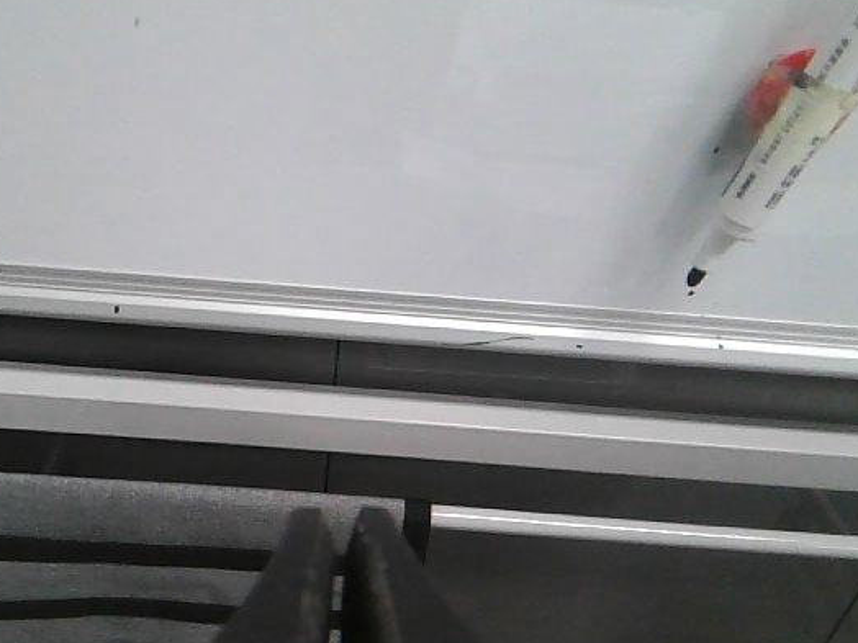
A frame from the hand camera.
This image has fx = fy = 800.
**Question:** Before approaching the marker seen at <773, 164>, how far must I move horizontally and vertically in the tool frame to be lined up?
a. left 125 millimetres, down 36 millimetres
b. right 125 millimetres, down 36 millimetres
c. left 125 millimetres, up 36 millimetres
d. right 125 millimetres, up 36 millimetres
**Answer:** d. right 125 millimetres, up 36 millimetres

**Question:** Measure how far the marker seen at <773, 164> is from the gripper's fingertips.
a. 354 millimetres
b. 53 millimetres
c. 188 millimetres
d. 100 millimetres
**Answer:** c. 188 millimetres

